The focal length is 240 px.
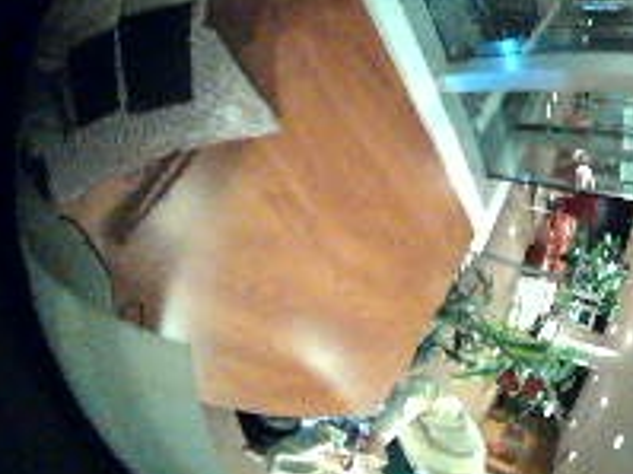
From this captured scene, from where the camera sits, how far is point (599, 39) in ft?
0.550

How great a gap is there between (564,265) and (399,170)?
4.687 m

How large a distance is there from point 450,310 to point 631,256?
517.2 centimetres

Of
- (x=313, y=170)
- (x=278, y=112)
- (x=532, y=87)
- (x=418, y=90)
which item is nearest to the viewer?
(x=278, y=112)

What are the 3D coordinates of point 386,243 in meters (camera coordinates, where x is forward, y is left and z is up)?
(0.443, -0.125, -0.014)

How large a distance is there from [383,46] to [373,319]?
0.508 metres

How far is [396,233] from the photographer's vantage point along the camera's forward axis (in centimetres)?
44.8

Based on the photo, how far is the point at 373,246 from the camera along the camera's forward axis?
43.2 cm

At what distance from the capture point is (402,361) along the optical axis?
0.600 meters

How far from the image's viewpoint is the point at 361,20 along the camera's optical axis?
268mm

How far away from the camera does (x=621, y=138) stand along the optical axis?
33.8 cm

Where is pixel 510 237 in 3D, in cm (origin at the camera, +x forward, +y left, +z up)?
(268.2, -267.7, -14.6)

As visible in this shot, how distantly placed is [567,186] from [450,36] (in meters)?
0.924

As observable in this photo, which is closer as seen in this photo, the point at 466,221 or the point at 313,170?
the point at 313,170

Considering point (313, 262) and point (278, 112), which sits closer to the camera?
point (278, 112)

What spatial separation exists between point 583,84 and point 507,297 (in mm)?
4149

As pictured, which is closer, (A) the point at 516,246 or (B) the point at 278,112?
(B) the point at 278,112

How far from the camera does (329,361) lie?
46.6 cm

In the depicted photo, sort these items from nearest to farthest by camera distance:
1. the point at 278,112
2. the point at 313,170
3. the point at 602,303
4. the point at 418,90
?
the point at 278,112 < the point at 313,170 < the point at 418,90 < the point at 602,303

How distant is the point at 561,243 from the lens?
2.761 m

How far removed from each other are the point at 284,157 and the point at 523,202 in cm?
387.4

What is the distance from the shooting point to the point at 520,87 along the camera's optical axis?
416 millimetres

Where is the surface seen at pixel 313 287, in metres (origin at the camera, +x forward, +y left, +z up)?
(0.399, 0.007, -0.078)
